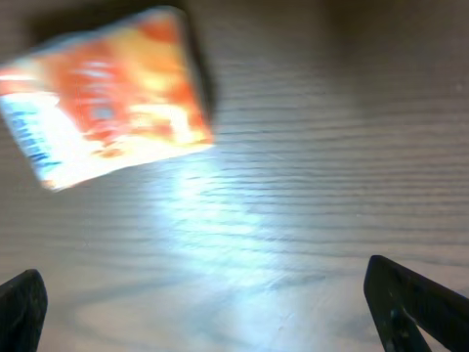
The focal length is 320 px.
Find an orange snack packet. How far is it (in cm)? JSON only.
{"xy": [97, 97], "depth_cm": 11.8}
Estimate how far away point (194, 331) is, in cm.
21.2
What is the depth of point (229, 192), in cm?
16.3
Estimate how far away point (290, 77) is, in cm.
13.6
